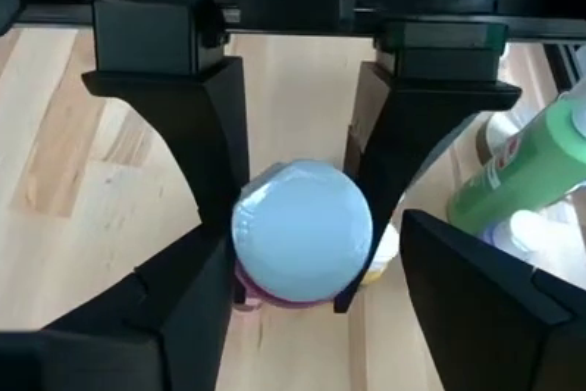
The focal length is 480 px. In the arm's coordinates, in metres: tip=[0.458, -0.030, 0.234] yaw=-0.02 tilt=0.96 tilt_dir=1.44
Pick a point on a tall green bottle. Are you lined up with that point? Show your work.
Tall green bottle: pixel (566, 144)
Spot straight below the gripper: (329, 234)
Error right in the picture ≈ 0.179 m
Error up in the picture ≈ 0.121 m
Picture right, in the arm's axes = (cos(yaw), sin(yaw)) = (cos(-0.02), sin(-0.02)) = (1.000, -0.020)
Picture up, in the arm's axes = (-sin(yaw), cos(yaw)) = (0.020, 1.000)
Move = error right × picture right + error up × picture up = 0.179 × (1.000, -0.020) + 0.121 × (0.020, 1.000) = (0.181, 0.117) m
Goal = tip + move = (0.458, -0.030) + (0.181, 0.117) = (0.639, 0.087) m
Length of the move = √(0.181² + 0.117²) = 0.216 m
Lined up (within 0.02 m)? 0.216 ≥ 0.02, so no
